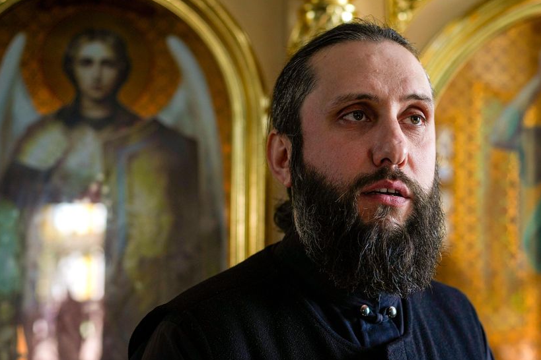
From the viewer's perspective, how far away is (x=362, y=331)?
1.64 metres

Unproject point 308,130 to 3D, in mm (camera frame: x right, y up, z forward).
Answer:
(87, 111, 1678)

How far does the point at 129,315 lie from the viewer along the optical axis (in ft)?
9.39

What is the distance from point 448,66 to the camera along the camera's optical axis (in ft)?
10.1

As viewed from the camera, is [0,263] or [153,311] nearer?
[153,311]

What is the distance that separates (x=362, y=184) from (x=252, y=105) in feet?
4.79

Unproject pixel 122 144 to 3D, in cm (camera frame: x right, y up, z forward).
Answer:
(-58, 14, 289)

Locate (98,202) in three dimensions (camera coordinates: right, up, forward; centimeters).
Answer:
(-67, -9, 286)

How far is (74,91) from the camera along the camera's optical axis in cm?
286

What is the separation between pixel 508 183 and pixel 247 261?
1.72 m

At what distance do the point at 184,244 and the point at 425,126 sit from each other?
1483mm

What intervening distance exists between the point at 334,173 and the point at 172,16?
159 cm

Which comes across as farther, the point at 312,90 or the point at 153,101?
the point at 153,101

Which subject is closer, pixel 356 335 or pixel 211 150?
pixel 356 335

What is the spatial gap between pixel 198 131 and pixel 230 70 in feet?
0.90

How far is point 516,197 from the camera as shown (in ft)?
10.2

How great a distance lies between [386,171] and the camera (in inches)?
60.4

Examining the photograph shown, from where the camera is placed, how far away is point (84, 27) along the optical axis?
2.89 m

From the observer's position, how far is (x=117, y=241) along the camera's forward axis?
288 centimetres

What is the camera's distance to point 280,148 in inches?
72.0

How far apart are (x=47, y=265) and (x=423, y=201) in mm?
1685
